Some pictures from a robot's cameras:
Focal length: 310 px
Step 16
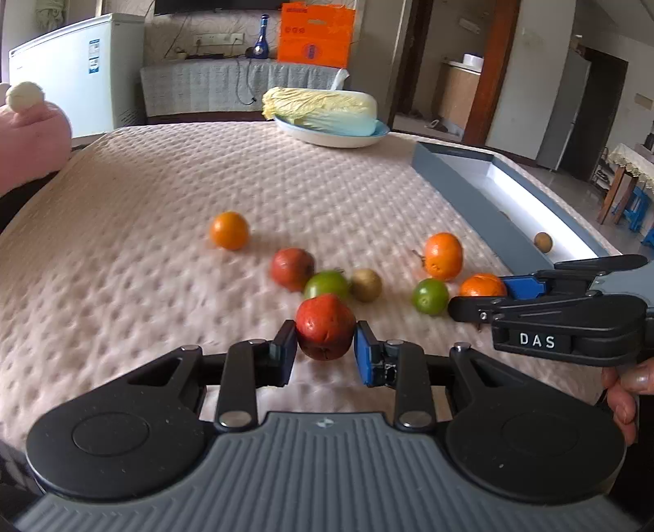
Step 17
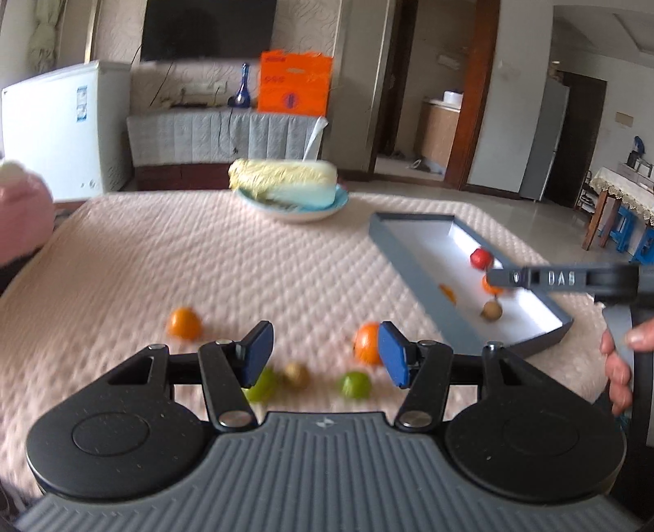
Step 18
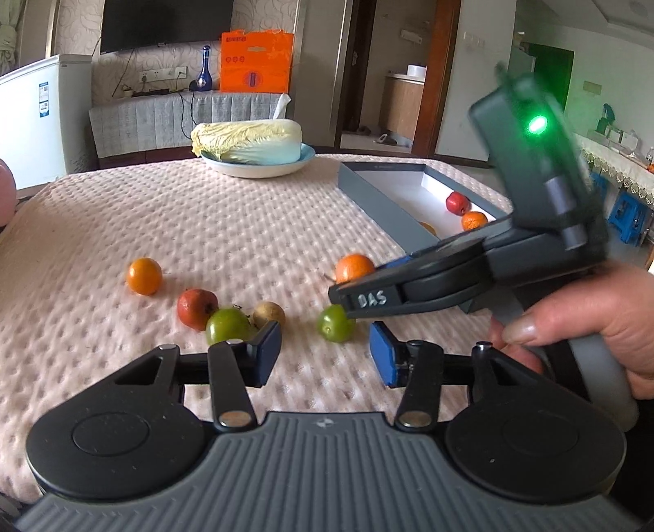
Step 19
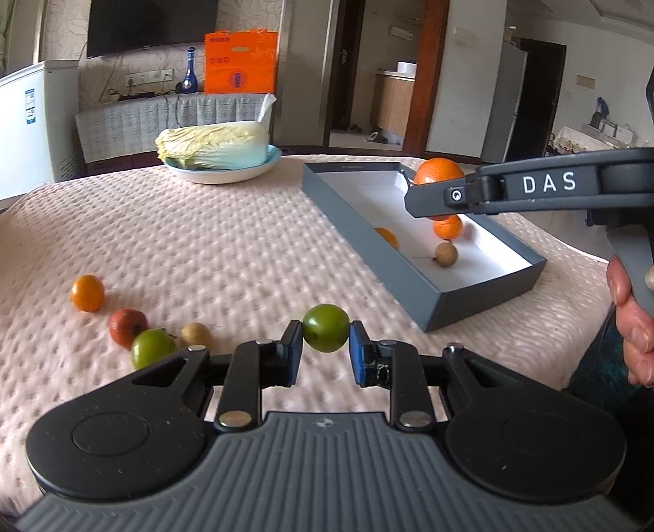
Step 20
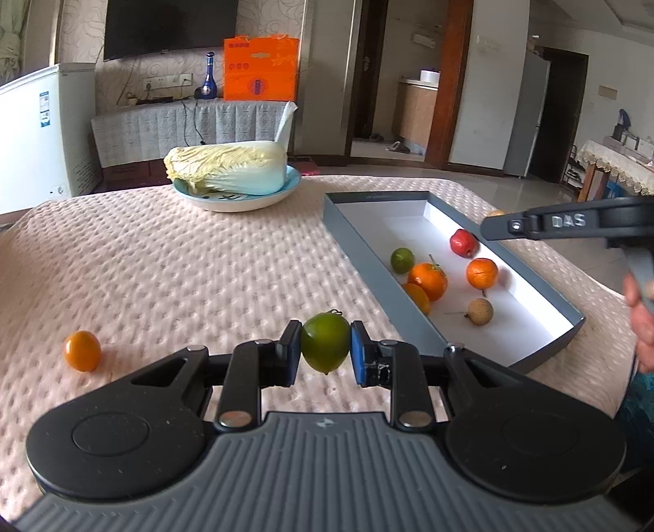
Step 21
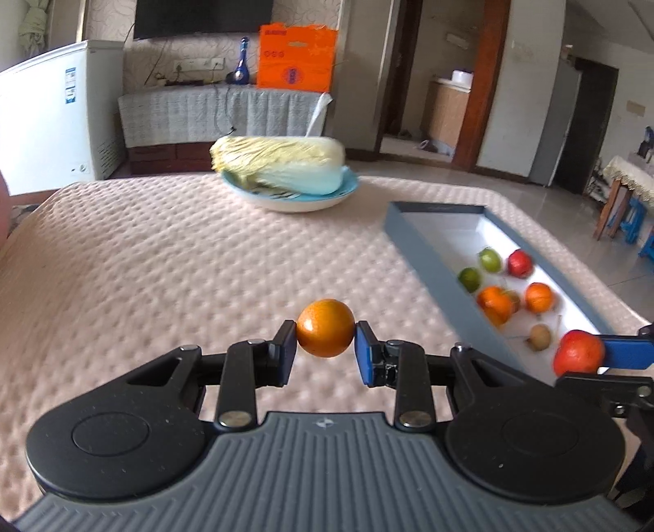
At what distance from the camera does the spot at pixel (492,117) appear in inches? 86.3
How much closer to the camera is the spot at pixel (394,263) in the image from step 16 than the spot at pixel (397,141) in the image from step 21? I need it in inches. 107.4
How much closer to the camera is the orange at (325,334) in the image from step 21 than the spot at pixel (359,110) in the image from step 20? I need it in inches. 121.7
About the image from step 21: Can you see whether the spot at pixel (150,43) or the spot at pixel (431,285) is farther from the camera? spot at pixel (150,43)
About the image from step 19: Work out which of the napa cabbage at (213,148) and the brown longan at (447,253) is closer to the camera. brown longan
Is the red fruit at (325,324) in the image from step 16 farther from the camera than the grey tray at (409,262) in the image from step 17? No
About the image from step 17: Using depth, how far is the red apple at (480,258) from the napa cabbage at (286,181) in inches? 13.5
